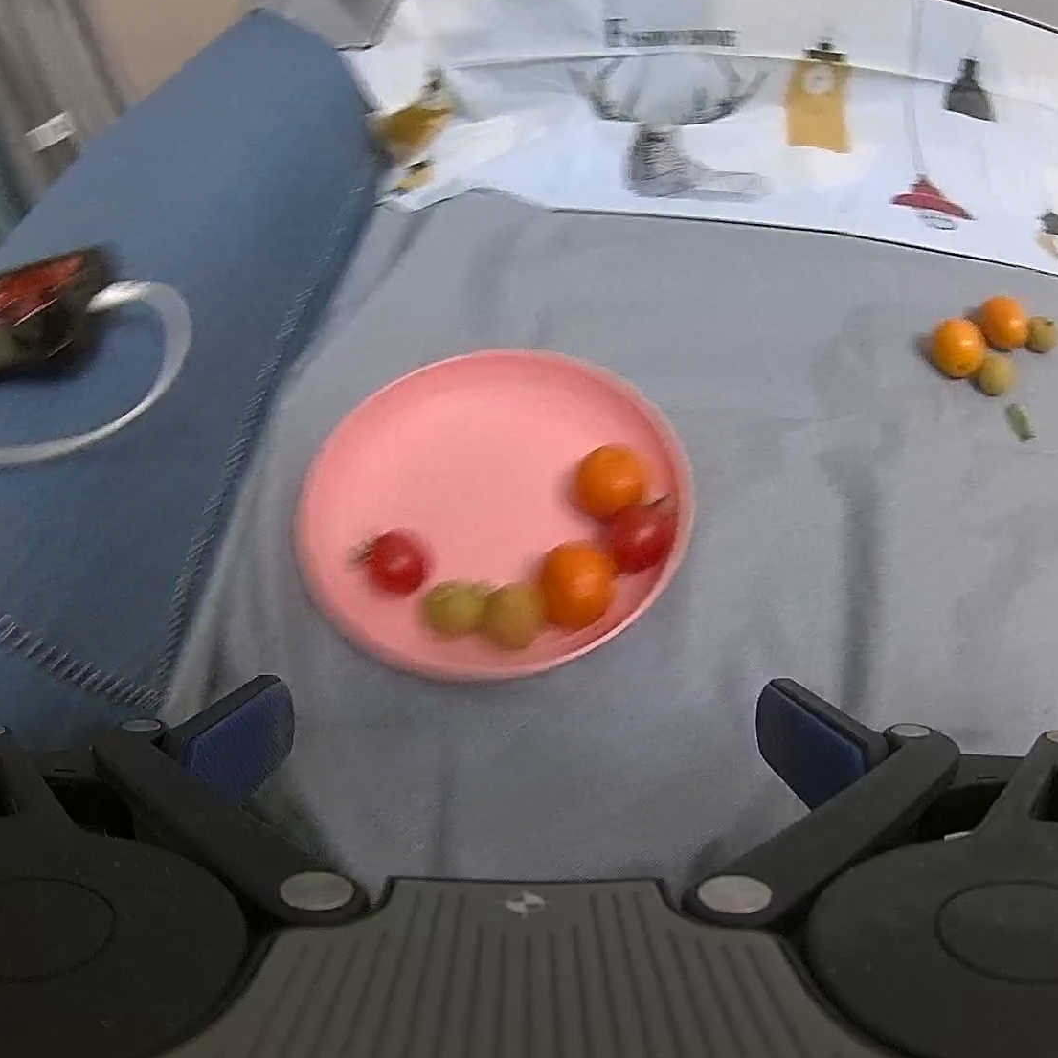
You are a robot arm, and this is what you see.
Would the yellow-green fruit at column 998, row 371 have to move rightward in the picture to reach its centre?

no

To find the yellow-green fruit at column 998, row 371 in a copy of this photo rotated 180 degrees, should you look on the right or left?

left

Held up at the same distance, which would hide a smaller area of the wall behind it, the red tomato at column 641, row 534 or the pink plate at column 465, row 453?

the red tomato

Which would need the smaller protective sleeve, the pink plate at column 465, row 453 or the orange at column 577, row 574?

the orange

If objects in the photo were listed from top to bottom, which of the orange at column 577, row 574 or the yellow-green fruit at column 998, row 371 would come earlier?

the yellow-green fruit

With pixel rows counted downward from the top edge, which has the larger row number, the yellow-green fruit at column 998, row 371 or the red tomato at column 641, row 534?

the red tomato

